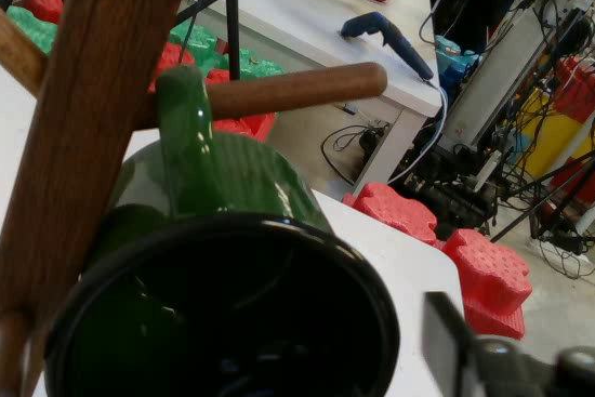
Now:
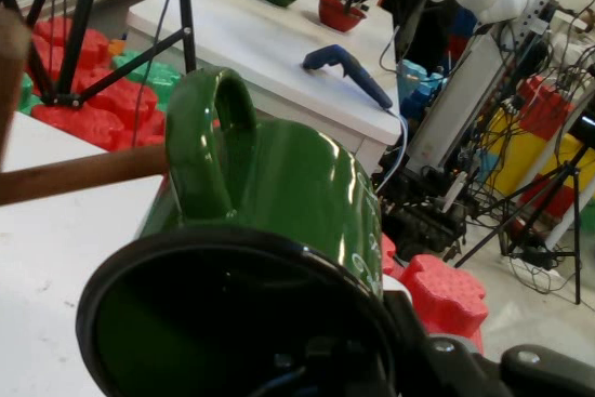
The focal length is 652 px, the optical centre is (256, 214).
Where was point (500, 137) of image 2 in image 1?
[534, 118]
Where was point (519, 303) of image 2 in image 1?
[548, 287]
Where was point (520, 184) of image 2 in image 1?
[552, 167]
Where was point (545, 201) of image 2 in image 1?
[577, 186]
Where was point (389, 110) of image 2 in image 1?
[430, 82]
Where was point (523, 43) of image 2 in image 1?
[565, 20]
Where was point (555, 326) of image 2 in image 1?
[583, 311]
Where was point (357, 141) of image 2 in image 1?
[395, 112]
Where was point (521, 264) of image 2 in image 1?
[551, 248]
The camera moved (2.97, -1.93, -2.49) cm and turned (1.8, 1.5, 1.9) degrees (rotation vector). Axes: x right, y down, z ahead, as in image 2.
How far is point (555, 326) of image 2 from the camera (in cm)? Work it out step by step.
Same point in image 1: (583, 311)
Lens distortion: small
With the camera's turn undone = (583, 311) rotated by (-1.8, -1.5, -1.9) degrees = (567, 320)
Shift in x = 567 - 555 = 12 px
Pixels from centre = 567 - 256 = 311 px
Depth = (focal length * move right - pixels from centre * move ahead) / shift = (652 * 2.97 - 311 * (-2.49)) / 12 = (1936.44 - (-774.39)) / 12 = 2710.83 / 12 = 225.9 cm
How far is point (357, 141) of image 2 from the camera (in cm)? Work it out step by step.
Same point in image 1: (395, 112)
Lens distortion: small
With the camera's turn undone = (395, 112) rotated by (-1.8, -1.5, -1.9) degrees = (374, 129)
Shift in x = 374 - 357 = 17 px
Pixels from centre = 374 - 256 = 118 px
Depth = (focal length * move right - pixels from centre * move ahead) / shift = (652 * 2.97 - 118 * (-2.49)) / 17 = (1936.44 - (-293.82)) / 17 = 2230.26 / 17 = 131.2 cm
